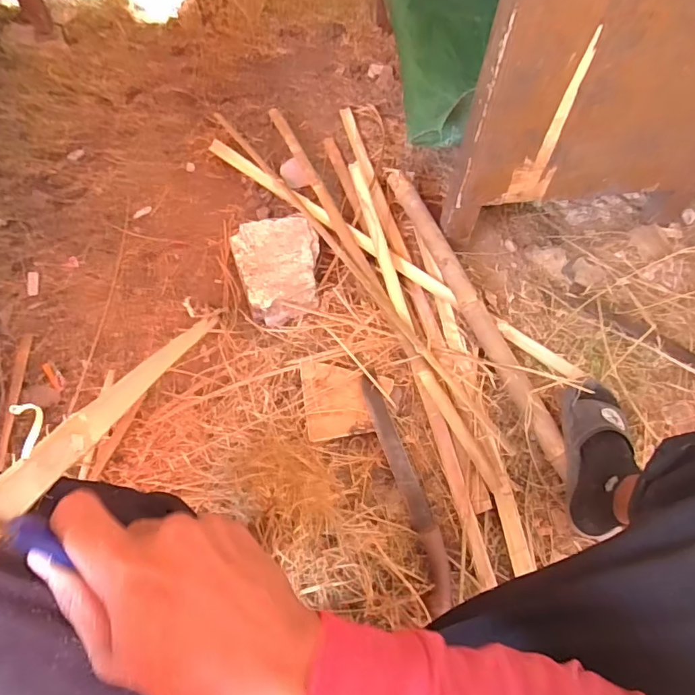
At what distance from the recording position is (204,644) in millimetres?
201

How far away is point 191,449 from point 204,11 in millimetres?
1234

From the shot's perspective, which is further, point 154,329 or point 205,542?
point 154,329

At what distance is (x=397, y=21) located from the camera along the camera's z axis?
42.41 inches

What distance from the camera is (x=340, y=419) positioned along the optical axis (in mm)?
856

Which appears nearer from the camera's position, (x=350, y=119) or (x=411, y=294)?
(x=411, y=294)

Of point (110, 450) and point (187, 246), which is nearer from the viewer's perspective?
point (110, 450)

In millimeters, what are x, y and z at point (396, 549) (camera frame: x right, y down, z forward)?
(80, 328, 766)

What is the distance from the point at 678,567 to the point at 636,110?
74.3 centimetres

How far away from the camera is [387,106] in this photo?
1241mm

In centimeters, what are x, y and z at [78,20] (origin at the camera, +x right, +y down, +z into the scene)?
(-71.9, -87.0, 143.1)

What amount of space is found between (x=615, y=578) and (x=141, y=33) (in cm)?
166.6

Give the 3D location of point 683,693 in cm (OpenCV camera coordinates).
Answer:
(22.8, 23.5, 30.4)

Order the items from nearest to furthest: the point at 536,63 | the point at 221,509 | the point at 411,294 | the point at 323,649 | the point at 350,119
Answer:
the point at 323,649, the point at 536,63, the point at 221,509, the point at 411,294, the point at 350,119

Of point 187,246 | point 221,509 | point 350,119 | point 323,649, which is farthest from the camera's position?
point 350,119

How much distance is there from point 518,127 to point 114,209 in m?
0.872

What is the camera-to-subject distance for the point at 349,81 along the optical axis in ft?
4.270

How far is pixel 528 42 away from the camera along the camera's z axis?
65.8 cm

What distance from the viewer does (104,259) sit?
3.568ft

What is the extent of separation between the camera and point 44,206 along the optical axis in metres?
1.141

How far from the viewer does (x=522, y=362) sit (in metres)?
0.881

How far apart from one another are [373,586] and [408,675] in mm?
571

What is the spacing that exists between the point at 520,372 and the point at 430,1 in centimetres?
83.9
